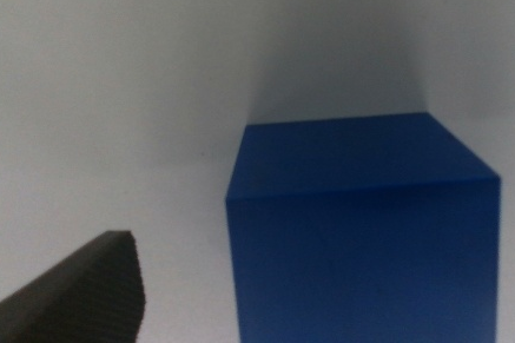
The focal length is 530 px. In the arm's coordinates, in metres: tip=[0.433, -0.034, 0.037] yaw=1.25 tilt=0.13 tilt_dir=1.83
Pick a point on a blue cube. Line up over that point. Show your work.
Blue cube: at (361, 228)
Where the gripper would land: (340, 270)
Error right in the image: about 0.004 m
Error up in the image: about 0.014 m
Image right, in the arm's axes = (cos(yaw), sin(yaw)) = (cos(1.25), sin(1.25)) = (0.315, 0.949)
Image up, in the arm's axes = (-sin(yaw), cos(yaw)) = (-0.949, 0.315)
Move = error right * image right + error up * image up = 0.004 * (0.315, 0.949) + 0.014 * (-0.949, 0.315) = (-0.012, 0.008) m
Goal = tip + move = (0.433, -0.034) + (-0.012, 0.008) = (0.421, -0.026) m
Distance to move = sqrt((-0.012)^2 + 0.008^2) = 0.014 m
Lined up already (within 0.02 m)? 0.014 < 0.02, so yes
